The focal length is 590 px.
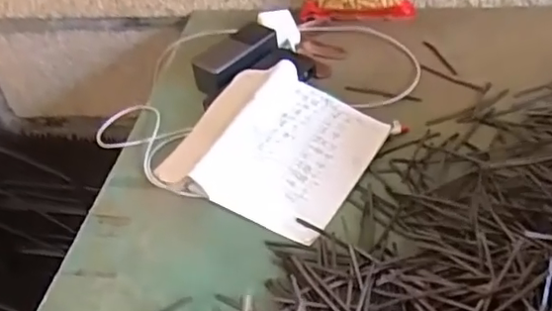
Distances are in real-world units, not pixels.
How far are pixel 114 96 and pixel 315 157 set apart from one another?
68.4 cm

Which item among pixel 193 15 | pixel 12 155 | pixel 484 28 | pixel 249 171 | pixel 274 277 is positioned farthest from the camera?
pixel 12 155

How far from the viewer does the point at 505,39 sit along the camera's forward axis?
2.811 ft

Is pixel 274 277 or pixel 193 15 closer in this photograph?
pixel 274 277

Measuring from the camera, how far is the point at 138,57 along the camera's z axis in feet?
3.81

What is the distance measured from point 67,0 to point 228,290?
0.77 m

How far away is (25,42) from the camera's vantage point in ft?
3.94

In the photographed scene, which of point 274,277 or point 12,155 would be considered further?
point 12,155

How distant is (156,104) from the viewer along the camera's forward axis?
0.89 metres

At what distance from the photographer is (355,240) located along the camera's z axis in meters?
0.61

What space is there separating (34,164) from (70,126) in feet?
0.63

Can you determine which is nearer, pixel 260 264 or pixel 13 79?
pixel 260 264

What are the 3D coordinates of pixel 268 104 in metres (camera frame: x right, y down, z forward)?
(-0.009, -0.064, 0.733)

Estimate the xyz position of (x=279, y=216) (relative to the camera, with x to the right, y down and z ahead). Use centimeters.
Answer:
(0.4, 6.6, 64.1)

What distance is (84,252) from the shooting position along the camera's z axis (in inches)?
24.82

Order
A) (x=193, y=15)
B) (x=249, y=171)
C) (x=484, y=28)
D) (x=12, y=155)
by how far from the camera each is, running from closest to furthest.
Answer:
(x=249, y=171) → (x=484, y=28) → (x=193, y=15) → (x=12, y=155)

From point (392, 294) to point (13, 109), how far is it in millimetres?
1061

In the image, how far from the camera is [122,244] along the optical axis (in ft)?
2.07

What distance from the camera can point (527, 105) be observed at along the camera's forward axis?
744 mm

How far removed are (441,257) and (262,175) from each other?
0.721 feet

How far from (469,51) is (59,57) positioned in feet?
2.69

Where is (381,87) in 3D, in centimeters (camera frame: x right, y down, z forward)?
(14.8, -9.5, 82.3)

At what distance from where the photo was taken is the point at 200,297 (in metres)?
0.57
